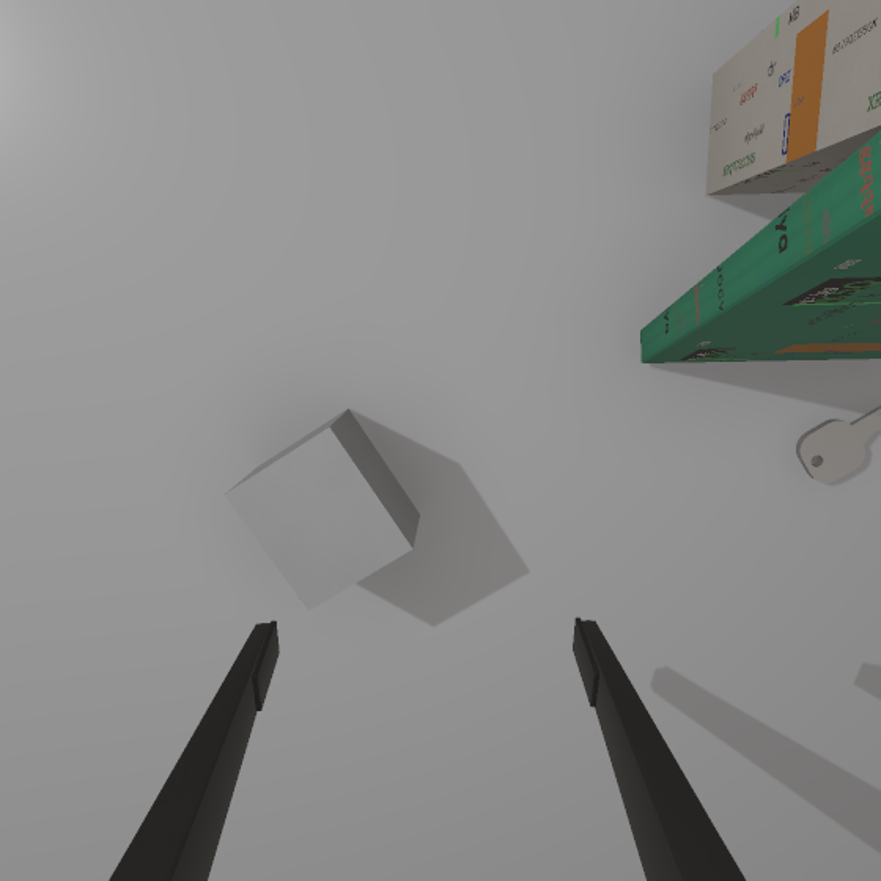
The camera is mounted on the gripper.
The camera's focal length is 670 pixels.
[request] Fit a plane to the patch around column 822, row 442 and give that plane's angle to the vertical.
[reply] Roughly 90 deg.
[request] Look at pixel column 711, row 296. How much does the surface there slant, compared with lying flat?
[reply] Roughly 90 deg.
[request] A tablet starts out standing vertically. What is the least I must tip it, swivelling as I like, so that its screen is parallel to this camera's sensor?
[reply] Roughly 77 deg.
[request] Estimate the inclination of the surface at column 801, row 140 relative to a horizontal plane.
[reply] Roughly 90 deg.
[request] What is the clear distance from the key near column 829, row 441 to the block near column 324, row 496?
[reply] Roughly 0.13 m.
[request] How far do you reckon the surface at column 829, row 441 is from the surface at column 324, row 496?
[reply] Roughly 0.16 m.
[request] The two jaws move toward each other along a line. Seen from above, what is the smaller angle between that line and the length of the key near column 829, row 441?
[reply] Roughly 34 deg.
